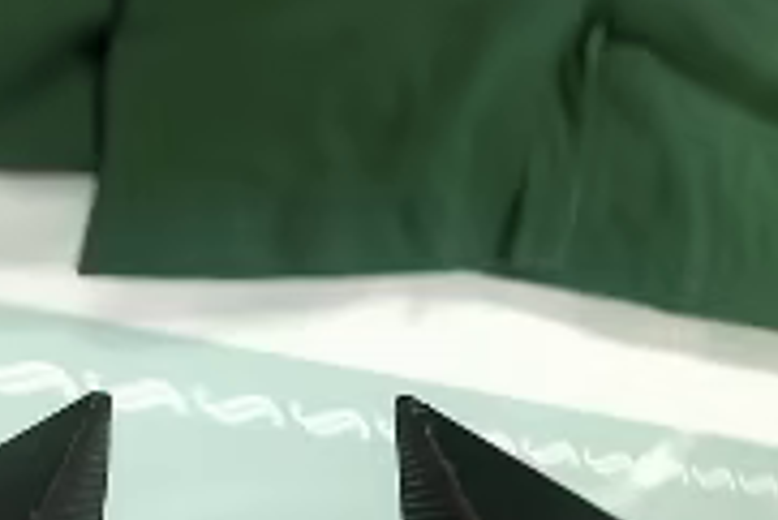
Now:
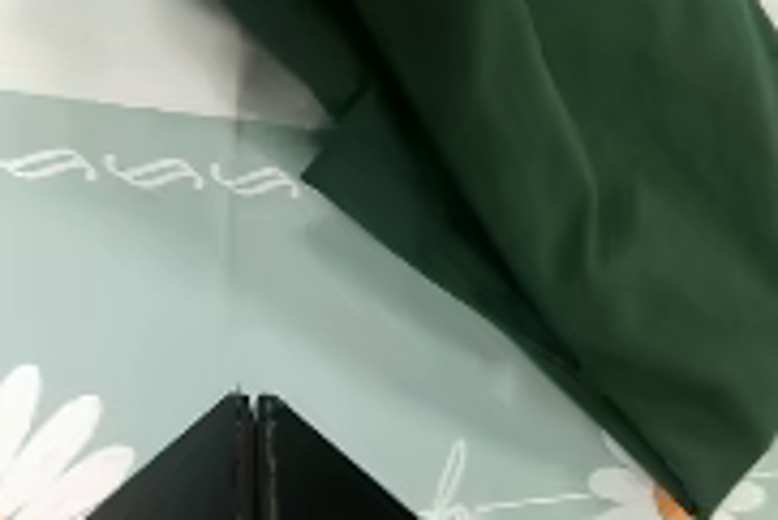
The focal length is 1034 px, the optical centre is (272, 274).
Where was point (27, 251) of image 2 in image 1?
[213, 492]
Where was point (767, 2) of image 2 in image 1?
out of view
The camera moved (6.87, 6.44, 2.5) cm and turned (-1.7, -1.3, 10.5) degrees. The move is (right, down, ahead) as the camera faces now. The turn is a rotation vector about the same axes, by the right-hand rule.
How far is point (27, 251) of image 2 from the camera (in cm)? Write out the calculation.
Match in image 1: (213, 492)
Lens distortion: small
Corrected for the turn = (213, 492) rotated by (1.7, 1.3, -10.5) degrees = (274, 465)
Shift in x = 274 − 27 = 247 px
Pixels from centre = 274 − 272 = 2 px
Depth = (focal length × move right − pixels from centre × move ahead) / shift = (1034 × 6.87 − 2 × 2.5) / 247 = (7103.58 − 5) / 247 = 7098.58 / 247 = 28.7 cm
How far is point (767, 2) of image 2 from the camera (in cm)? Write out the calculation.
Match in image 1: out of view, so can't triangulate
Depth by eye ≈ 45.5 cm
